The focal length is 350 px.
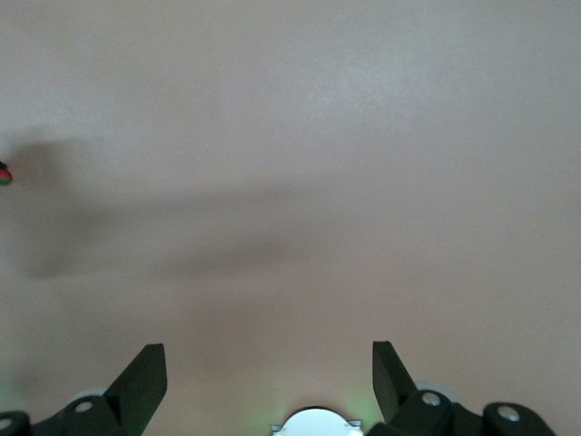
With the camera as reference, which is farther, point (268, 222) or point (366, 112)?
point (268, 222)

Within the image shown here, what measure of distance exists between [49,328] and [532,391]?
975 millimetres

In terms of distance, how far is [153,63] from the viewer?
57.0 centimetres

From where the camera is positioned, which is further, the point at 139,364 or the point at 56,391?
the point at 56,391

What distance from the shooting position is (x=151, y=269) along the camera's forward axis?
0.663 meters

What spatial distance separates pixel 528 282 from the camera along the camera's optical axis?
630mm

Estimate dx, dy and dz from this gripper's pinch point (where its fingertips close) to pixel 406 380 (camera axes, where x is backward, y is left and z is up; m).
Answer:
(0.048, -0.048, 0.006)

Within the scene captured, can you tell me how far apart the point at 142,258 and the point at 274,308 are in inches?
10.46

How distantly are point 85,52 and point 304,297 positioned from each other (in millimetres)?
563

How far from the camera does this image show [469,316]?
653mm

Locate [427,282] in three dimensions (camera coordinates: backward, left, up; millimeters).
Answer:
(-641, -246, -115)

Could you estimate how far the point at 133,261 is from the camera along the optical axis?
2.167 ft

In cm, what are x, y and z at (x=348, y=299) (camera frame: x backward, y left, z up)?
(-65.8, -10.4, -14.9)

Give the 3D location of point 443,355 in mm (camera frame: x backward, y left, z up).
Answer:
(-678, -293, -265)

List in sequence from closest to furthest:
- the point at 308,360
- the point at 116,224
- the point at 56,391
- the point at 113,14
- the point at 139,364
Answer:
the point at 139,364 < the point at 113,14 < the point at 116,224 < the point at 308,360 < the point at 56,391

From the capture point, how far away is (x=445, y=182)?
0.594m

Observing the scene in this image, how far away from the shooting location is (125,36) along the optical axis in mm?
563

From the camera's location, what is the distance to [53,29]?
1.857 feet

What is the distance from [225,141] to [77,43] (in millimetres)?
286

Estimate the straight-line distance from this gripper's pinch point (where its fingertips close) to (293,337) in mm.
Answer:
549

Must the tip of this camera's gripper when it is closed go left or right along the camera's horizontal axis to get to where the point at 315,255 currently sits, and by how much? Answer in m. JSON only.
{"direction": "right", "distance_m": 0.052}

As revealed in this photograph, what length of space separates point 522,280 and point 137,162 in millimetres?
719

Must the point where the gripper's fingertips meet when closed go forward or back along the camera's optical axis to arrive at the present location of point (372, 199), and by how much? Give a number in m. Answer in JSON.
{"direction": "forward", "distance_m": 0.445}

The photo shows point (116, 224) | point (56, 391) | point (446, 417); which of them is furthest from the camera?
point (56, 391)

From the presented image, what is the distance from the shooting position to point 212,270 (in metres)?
0.658

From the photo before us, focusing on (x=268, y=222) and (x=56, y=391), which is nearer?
(x=268, y=222)

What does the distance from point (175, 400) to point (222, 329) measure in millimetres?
207
